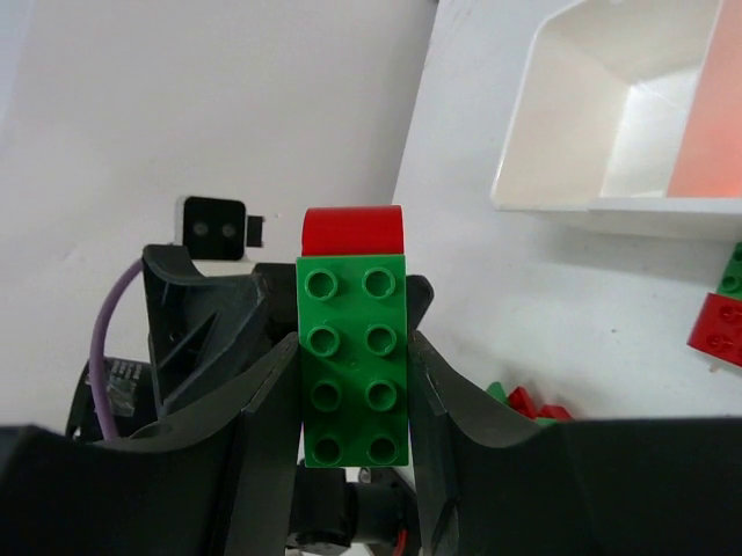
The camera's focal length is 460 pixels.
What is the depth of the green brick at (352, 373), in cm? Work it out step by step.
Physical size ≈ 6.0 cm
Endpoints: (350, 256), (355, 466)
Size in pixels = √((355 − 350)² + (466 − 256)²) = 210 px
Distance from the camera = focal length × physical size / size in pixels = 460 × 6.0 / 210 = 13.1 cm
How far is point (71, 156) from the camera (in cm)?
63.4
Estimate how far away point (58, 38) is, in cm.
61.5
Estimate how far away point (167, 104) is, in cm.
67.4
